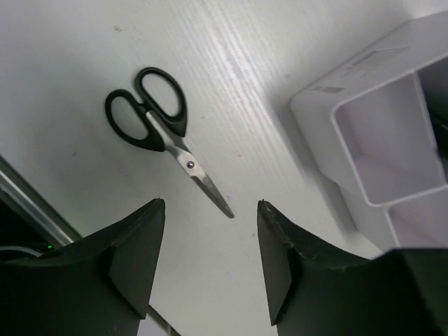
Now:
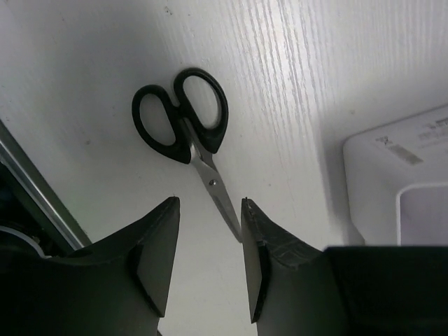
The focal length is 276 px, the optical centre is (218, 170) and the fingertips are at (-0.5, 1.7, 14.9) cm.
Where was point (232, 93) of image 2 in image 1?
[184, 81]
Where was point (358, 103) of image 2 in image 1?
[290, 68]
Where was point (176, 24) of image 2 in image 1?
[125, 38]
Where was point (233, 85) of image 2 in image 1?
[183, 75]
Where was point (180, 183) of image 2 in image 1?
[161, 172]
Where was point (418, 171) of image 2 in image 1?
[342, 95]
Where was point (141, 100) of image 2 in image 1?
[111, 105]
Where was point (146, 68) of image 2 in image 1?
[108, 78]
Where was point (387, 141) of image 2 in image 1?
[319, 88]
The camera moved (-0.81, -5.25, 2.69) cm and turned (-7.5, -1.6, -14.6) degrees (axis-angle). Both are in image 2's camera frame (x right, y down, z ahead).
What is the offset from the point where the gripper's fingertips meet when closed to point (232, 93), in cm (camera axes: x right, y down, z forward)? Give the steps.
In image 1: (184, 81)
Lens distortion: small
Corrected for the turn = (184, 81) rotated by (7.5, 1.6, 14.6) degrees = (220, 35)
Disparity in y = 35 − 93 = -58 px
Pixels from centre = 35 − 170 = -135 px
Depth = (focal length × move down − pixels from centre × move ahead) ÷ disparity = (276 × (-5.25) − (-135) × 2.69) ÷ (-58) = (-1449 − (-363.15)) ÷ (-58) = -1085.85 ÷ (-58) = 18.7 cm
Right of the camera = (x − centre x) × depth ÷ focal length = (232 − 218) × 18.7 ÷ 276 = 0.9 cm
Down from the camera = (y − centre y) × depth ÷ focal length = (93 − 170) × 18.7 ÷ 276 = -5.2 cm
Offset = (right, down, depth) − fingertips = (0.9, -5.2, 18.7) − (-0.5, 1.7, 14.9) = (1.4, -6.9, 3.8) cm
Between the fingers? no
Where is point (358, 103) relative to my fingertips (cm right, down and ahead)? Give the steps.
In image 1: (290, 68)
Lens distortion: small
Corrected for the turn = (290, 68) rotated by (7.5, 1.6, 14.6) degrees = (332, 48)
Disparity in y = 48 − 103 = -55 px
Pixels from centre = 48 − 170 = -122 px
Depth = (focal length × move down − pixels from centre × move ahead) ÷ disparity = (276 × (-5.25) − (-122) × 2.69) ÷ (-55) = (-1449 − (-328.18)) ÷ (-55) = -1120.82 ÷ (-55) = 20.4 cm
Right of the camera ≈ 10.5 cm
Down from the camera ≈ -5.0 cm
Offset = (right, down, depth) − fingertips = (10.5, -5.0, 20.4) − (-0.5, 1.7, 14.9) = (11.0, -6.7, 5.5) cm
Between the fingers? no
